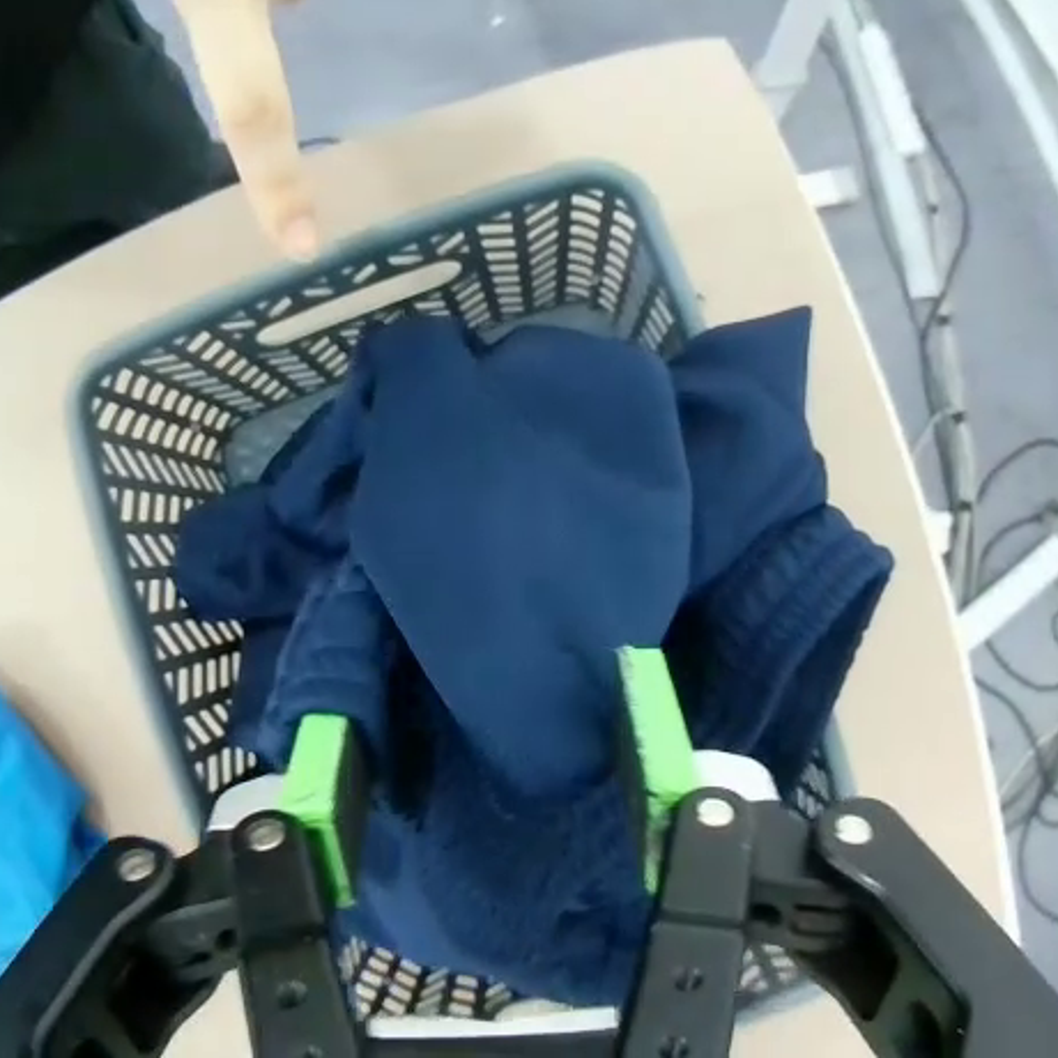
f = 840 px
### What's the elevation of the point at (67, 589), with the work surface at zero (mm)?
Approx. 0 mm

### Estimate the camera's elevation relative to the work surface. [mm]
Approx. 387 mm

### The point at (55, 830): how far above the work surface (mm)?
Approx. 44 mm

